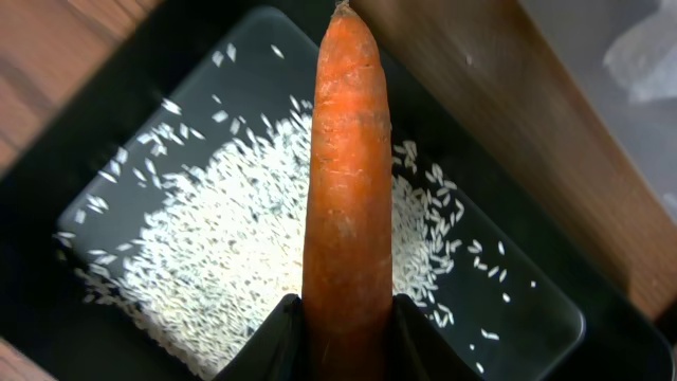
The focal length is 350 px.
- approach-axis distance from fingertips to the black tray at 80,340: 1.6 inches
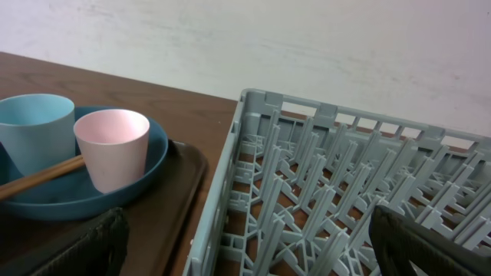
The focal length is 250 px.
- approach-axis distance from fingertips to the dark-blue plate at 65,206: 4.1 inches
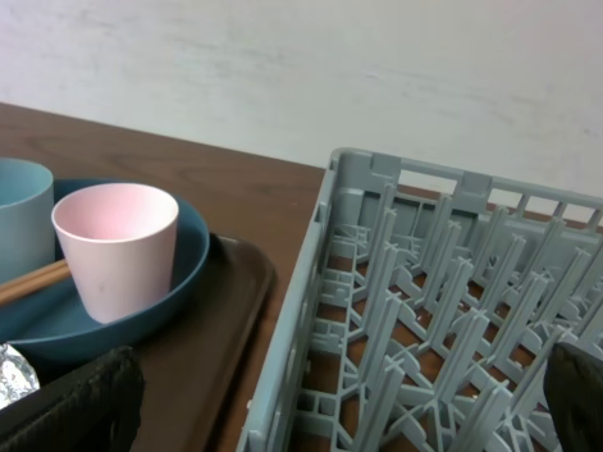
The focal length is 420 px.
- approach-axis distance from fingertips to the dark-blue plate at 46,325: 6.2 inches
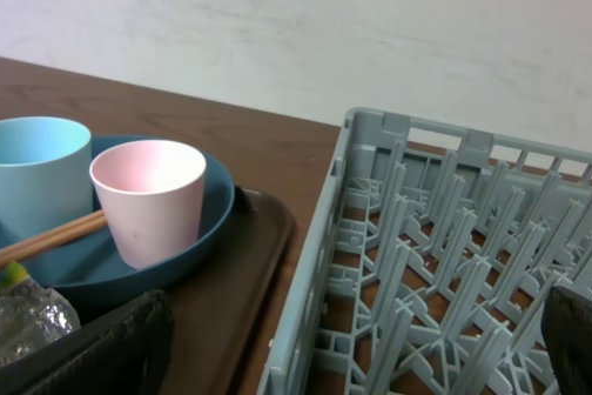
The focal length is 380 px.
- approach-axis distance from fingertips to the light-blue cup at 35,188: 6.2 inches
